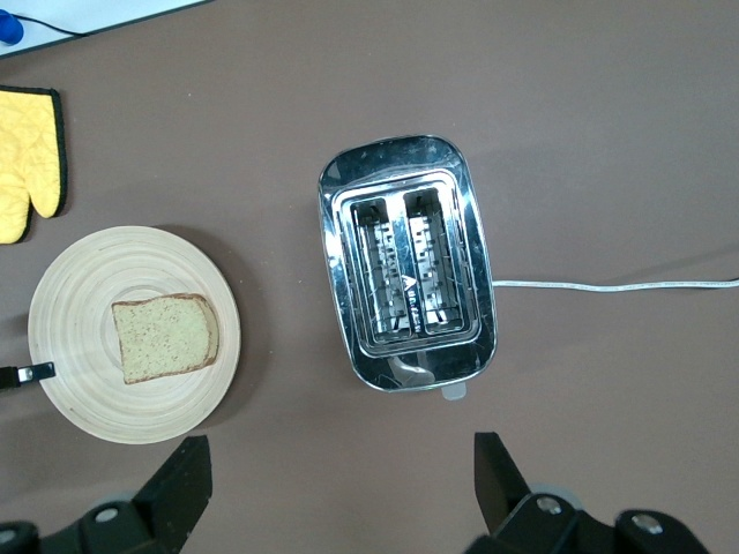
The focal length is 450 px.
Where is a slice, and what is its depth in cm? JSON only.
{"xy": [168, 334], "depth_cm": 61.4}
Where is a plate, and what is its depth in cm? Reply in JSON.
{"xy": [117, 264], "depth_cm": 62.8}
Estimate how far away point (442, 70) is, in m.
0.600
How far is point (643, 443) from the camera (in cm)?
60.3
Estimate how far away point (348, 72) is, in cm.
61.0
